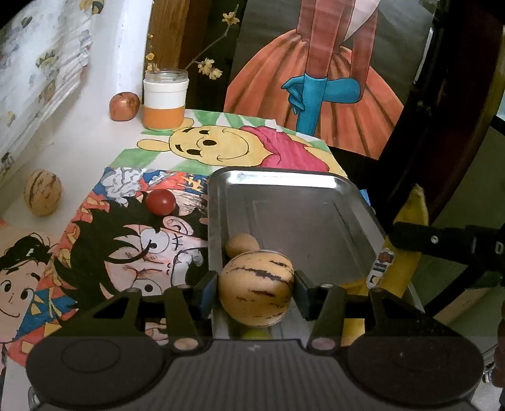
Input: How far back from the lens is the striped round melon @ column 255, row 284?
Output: About 0.126 metres.
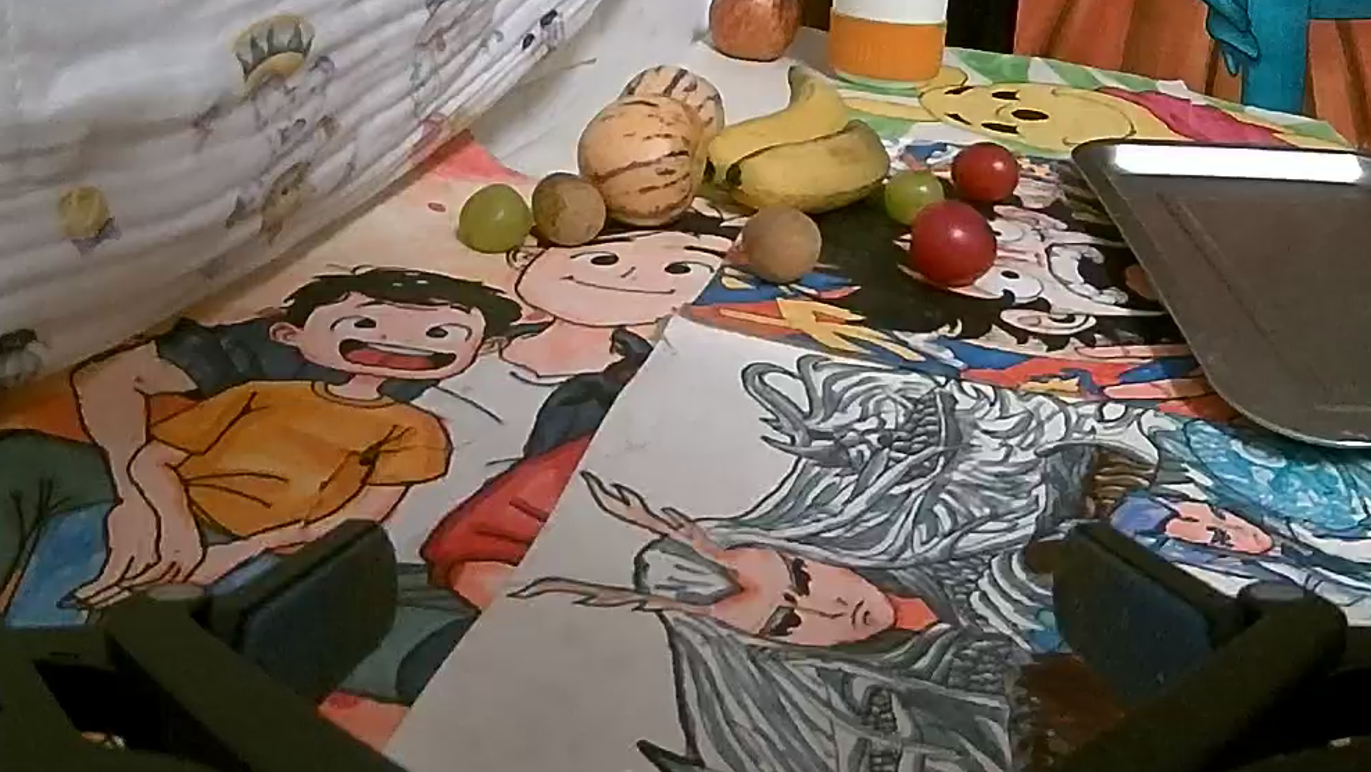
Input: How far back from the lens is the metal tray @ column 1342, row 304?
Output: About 0.370 metres.
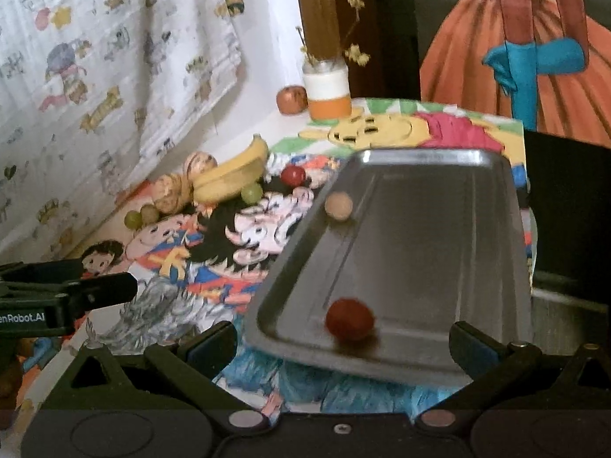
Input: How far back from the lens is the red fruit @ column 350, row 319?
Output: About 0.210 metres.
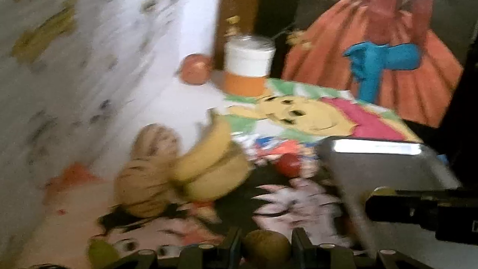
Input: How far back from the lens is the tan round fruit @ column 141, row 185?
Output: About 0.203 metres.
